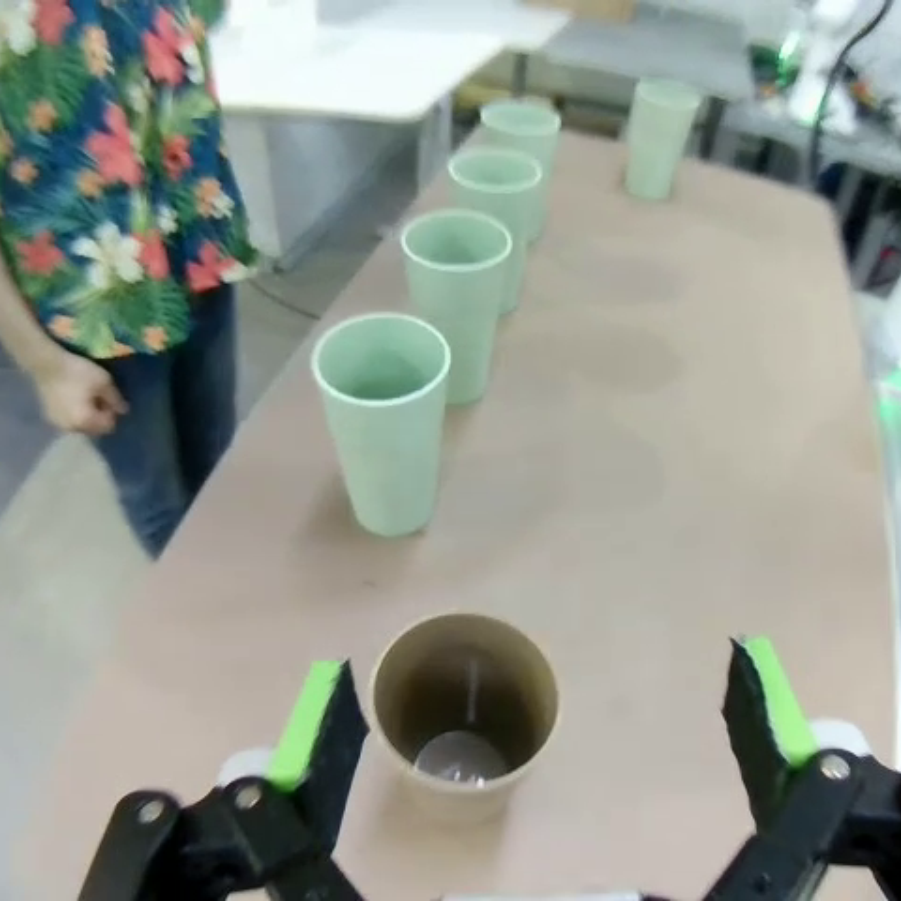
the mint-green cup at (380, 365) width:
3.0 inches
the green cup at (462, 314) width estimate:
2.8 inches
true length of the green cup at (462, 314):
6.8 inches
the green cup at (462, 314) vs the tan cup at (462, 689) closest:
the tan cup
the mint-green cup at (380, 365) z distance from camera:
18.9 inches
